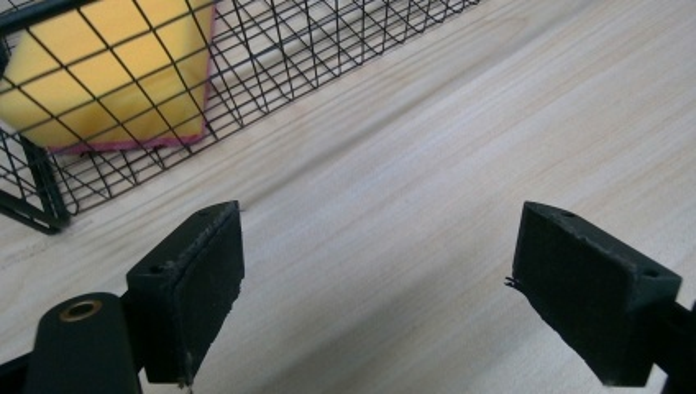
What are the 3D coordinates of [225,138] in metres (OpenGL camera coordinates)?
(-0.057, 0.027, -0.167)

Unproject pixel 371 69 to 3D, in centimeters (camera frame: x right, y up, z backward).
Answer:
(1.2, 6.5, -18.1)

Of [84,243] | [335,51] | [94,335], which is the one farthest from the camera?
[335,51]

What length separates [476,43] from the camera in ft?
0.614

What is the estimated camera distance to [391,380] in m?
0.125

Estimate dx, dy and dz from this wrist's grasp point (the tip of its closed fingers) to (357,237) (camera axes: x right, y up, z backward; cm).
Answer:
(-0.6, -0.9, -3.2)

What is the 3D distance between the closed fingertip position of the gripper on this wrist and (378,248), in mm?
33

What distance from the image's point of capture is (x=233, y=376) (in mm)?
126

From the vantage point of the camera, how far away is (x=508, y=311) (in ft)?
0.436

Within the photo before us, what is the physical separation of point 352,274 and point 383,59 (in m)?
0.112

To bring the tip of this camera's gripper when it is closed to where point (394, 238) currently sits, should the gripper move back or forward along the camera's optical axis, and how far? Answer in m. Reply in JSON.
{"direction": "forward", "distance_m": 0.032}

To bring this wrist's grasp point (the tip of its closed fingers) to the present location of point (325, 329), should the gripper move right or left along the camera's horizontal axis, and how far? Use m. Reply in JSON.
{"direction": "left", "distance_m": 0.018}

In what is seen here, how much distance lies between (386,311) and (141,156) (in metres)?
0.127

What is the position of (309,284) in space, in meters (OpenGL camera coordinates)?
(-0.015, -0.034, -0.139)

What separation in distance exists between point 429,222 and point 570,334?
75 mm

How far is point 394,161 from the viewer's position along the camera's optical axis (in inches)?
6.28

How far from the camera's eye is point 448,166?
158 millimetres

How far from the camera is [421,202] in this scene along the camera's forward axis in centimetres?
15.1

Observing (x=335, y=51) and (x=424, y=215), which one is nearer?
(x=424, y=215)

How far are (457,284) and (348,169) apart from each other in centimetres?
6.6

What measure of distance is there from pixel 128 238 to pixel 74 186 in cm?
3.9

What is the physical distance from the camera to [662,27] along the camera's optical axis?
0.621ft

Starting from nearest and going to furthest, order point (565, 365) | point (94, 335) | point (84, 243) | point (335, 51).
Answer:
point (94, 335)
point (565, 365)
point (84, 243)
point (335, 51)

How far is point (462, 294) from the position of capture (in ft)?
0.445

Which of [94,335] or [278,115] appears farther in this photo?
[278,115]

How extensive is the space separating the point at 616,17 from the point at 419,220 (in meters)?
0.165
